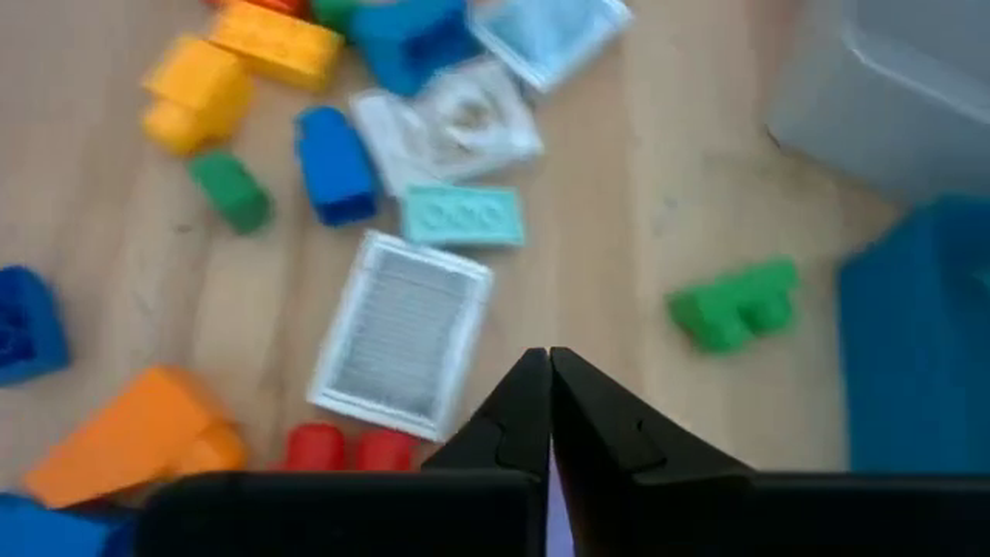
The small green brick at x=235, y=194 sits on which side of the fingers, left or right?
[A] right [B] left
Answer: B
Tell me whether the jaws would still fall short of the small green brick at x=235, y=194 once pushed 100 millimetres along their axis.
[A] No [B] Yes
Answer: B
